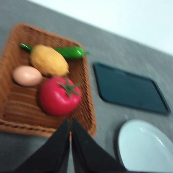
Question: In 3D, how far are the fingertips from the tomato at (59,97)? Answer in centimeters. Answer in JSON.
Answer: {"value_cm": 18.3}

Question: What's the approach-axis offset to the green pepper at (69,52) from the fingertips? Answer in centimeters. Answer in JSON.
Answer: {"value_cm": 32.8}

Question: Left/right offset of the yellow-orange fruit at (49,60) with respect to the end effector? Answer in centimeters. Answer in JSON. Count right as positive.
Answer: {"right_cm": -4.8}

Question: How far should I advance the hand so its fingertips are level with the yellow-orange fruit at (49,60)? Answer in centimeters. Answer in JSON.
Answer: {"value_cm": 26.5}

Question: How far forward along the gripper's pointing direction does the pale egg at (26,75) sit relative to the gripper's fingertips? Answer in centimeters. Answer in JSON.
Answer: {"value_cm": 22.3}

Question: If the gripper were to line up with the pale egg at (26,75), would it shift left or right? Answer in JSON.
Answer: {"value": "left"}

